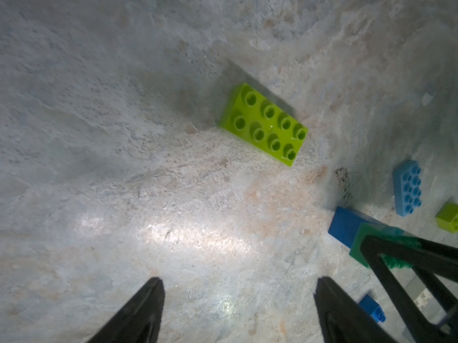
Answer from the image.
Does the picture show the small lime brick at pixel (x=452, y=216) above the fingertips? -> yes
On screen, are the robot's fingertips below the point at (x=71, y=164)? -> yes
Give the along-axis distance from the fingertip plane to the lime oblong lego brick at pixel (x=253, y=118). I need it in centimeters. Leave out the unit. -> 7.6
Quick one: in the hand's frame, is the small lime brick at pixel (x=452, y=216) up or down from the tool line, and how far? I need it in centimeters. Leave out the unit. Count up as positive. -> -9.6
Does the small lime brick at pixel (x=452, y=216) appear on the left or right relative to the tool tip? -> right
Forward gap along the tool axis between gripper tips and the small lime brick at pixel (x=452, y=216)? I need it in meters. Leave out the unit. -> 0.172
